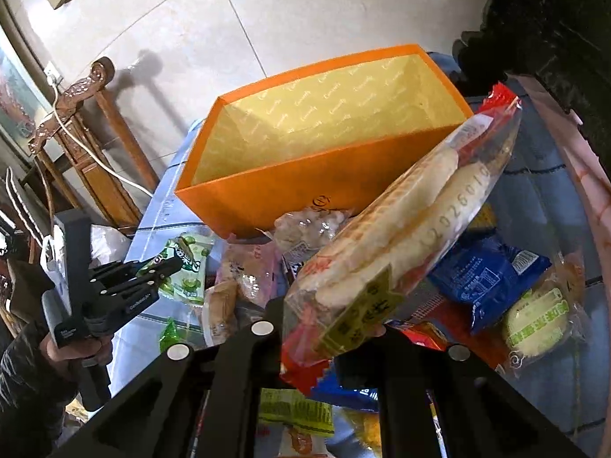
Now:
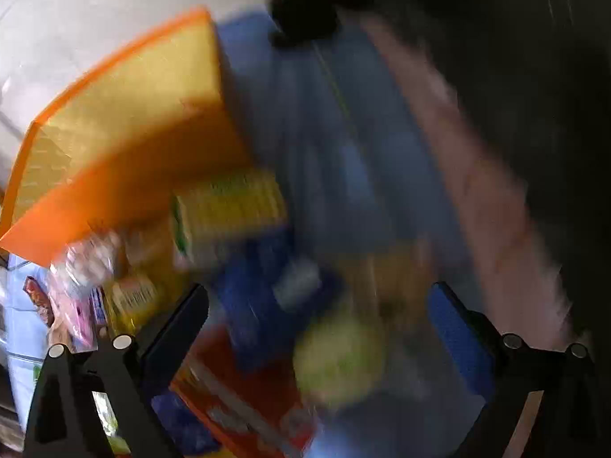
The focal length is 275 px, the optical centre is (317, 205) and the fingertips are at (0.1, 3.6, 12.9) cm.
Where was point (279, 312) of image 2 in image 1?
[514, 275]
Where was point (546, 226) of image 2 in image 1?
out of view
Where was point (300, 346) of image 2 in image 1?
[516, 308]
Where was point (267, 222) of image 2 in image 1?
[484, 221]
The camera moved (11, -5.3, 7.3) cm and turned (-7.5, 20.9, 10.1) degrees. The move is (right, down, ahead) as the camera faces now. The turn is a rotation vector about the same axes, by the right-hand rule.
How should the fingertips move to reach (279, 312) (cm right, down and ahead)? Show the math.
Same point in image 1: (514, 275)
Lens distortion: too large to triangulate
Depth by eye: about 14.9 cm
Right of the camera: about -2.2 cm
Down from the camera: about 6.2 cm
From the fingertips = (right, down, depth) - fingertips = (-2.2, 6.2, 14.9) - (0.1, 3.6, 12.9) = (-2.3, 2.6, 2.0) cm
Would the fingertips close on that exact spot? no
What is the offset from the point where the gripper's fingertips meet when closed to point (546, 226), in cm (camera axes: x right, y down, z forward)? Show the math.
Same point in image 1: out of view, so can't triangulate
Depth by eye: about 14.5 cm
Right of the camera: about 16.3 cm
Down from the camera: about 1.5 cm
From the fingertips = (right, down, depth) - fingertips = (16.3, 1.5, 14.5) - (0.1, 3.6, 12.9) = (16.2, -2.1, 1.6) cm
Would the fingertips close on that exact spot? no
